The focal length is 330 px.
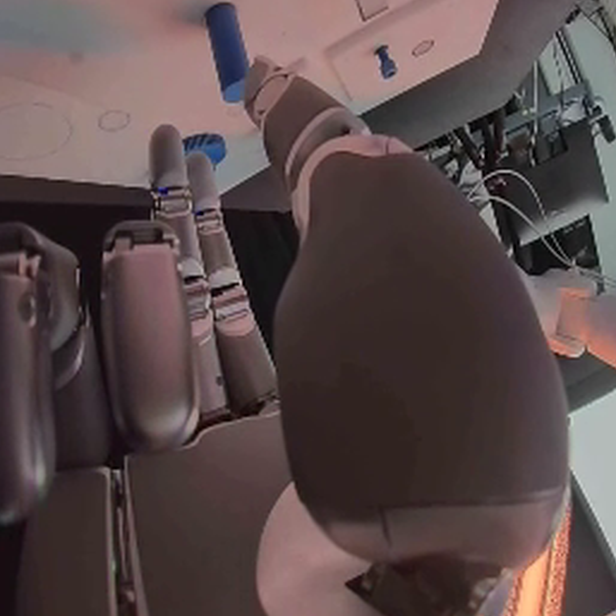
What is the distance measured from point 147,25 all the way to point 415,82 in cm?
29.6

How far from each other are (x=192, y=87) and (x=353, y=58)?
12.5 centimetres

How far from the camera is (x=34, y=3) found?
0.077 meters

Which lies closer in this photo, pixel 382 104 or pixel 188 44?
pixel 188 44

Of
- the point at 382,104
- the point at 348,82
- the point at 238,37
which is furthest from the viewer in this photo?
the point at 382,104

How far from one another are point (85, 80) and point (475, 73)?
0.459 m

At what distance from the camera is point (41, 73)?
0.112 m

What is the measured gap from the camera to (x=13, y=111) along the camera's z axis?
0.123 meters

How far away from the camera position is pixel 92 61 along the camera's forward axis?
12.4cm

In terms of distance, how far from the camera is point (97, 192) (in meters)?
0.279

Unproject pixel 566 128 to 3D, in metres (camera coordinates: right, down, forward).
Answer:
(1.216, -0.589, 1.115)

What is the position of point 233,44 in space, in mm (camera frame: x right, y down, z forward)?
(-33, -94, 121)

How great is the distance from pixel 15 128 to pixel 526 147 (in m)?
1.667

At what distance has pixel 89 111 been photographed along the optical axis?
0.161 m

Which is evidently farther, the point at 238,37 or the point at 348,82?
the point at 348,82

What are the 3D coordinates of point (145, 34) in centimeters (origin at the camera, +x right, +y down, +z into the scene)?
(-8.5, -11.0, 12.7)

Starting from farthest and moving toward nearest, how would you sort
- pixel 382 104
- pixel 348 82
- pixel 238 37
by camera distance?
1. pixel 382 104
2. pixel 348 82
3. pixel 238 37

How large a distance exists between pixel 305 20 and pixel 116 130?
5.91 inches

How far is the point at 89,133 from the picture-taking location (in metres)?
0.181

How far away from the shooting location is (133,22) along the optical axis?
0.116 m

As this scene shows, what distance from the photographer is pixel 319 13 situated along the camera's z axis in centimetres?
16.5

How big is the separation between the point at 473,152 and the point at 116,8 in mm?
877
